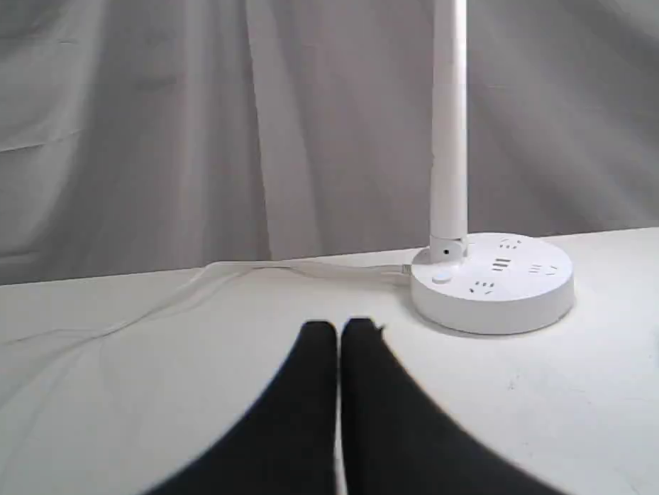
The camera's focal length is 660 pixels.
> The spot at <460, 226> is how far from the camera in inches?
Around 23.6 in
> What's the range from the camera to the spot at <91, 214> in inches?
Around 62.8 in
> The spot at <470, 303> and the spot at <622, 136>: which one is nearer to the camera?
The spot at <470, 303>
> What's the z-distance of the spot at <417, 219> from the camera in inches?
Around 59.1 in
